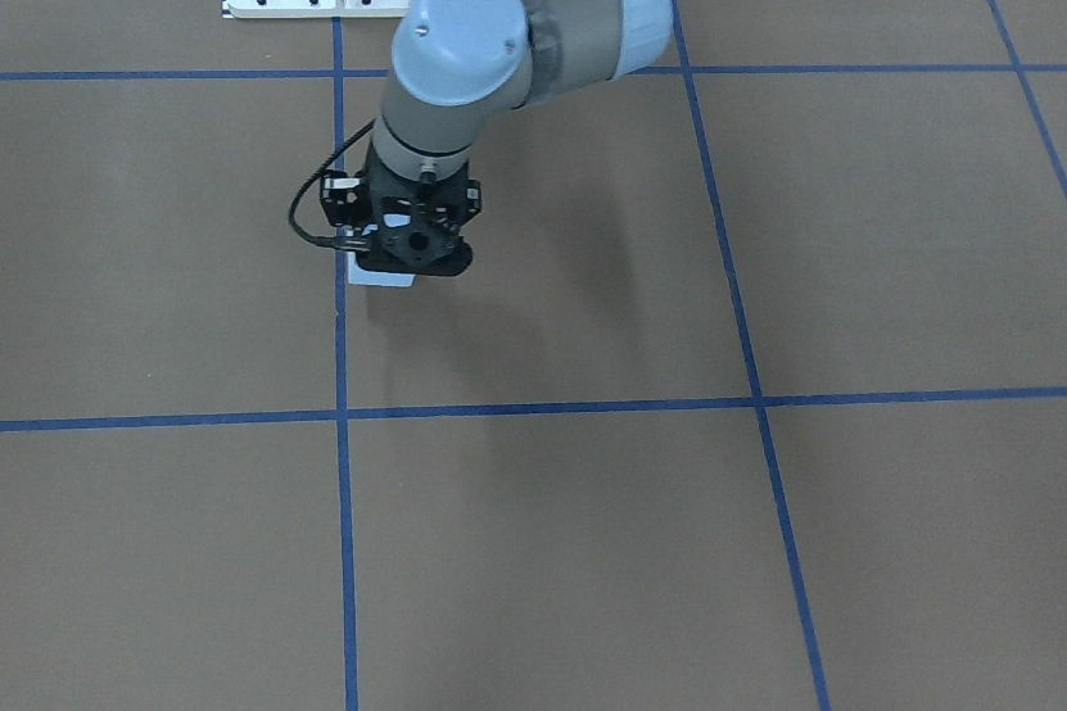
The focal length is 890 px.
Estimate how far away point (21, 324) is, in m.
0.856
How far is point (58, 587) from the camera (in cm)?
75.9
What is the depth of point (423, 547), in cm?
78.6
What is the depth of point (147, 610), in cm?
75.5
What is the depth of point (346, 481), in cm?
81.2
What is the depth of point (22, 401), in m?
0.824
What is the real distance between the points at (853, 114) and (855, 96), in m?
0.024
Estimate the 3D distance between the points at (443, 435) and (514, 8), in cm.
42.2
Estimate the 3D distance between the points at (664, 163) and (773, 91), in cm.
17.2
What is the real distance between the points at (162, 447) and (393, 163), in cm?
35.8
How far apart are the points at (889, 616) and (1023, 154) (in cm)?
56.1
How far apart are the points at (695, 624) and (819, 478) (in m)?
0.190
